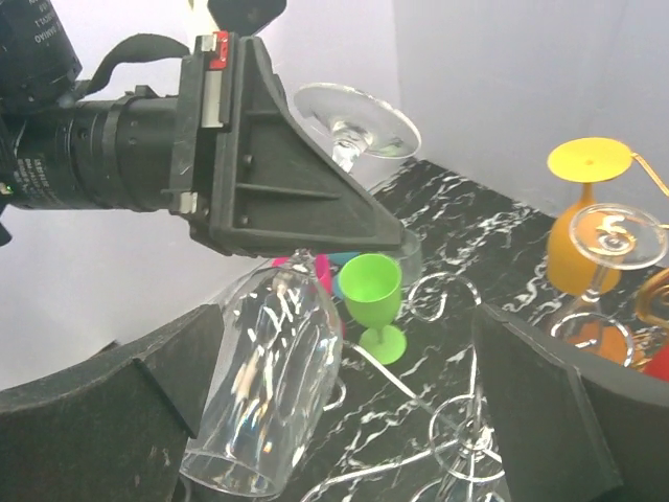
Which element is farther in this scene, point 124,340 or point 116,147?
point 124,340

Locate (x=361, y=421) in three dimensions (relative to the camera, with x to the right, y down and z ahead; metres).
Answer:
(0.038, 0.242, 0.636)

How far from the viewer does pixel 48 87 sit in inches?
8.14

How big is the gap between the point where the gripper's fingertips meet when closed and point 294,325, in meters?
0.058

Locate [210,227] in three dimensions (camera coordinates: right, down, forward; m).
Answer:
(-0.055, -0.010, 0.203)

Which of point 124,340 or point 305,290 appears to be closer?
point 305,290

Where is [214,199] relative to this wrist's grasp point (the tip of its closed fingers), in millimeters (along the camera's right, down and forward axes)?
(-57, -43, 55)

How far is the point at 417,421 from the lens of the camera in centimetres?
62.0

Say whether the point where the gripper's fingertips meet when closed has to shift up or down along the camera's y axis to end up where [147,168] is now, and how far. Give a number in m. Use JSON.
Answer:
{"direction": "up", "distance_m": 0.060}

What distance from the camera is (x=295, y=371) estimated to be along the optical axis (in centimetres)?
19.9

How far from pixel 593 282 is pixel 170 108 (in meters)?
0.381

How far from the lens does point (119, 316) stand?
79.7 cm

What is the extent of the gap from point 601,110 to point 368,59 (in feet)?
1.422

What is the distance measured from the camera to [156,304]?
836 millimetres

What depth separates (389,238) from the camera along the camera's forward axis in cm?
21.4

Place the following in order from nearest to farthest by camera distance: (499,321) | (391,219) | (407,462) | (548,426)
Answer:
(548,426), (499,321), (391,219), (407,462)

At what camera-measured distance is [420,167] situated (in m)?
1.024

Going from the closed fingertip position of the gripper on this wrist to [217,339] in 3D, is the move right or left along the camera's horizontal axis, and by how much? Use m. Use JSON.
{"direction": "left", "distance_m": 0.042}

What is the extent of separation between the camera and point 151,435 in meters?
0.098

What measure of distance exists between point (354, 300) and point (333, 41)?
500 millimetres

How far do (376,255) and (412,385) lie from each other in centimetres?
20.2

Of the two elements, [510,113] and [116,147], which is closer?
[116,147]

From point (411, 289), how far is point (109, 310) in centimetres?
51.7

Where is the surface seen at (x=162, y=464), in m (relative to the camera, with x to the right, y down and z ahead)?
(-0.039, 0.049, 0.104)

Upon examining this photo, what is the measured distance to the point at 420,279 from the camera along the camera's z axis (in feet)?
2.607

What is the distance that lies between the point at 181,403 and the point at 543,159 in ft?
2.713

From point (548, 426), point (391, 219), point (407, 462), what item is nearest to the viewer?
point (548, 426)
